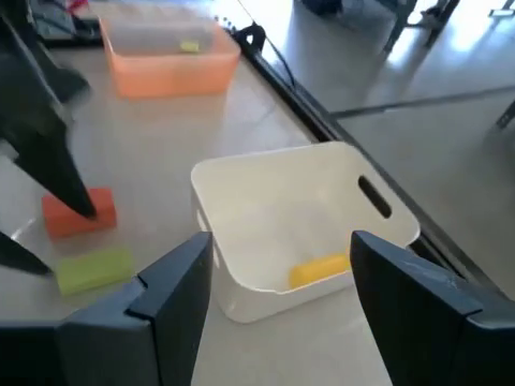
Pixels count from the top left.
1. After giving the photo a quarter turn to the right, is the gripper below or above the yellow block near (93, 269)?
(A) above
(B) below
B
2. Starting from the middle of the photo, should the arm slide left or right to avoid the yellow block near (93, 269)?
(A) left
(B) right
B
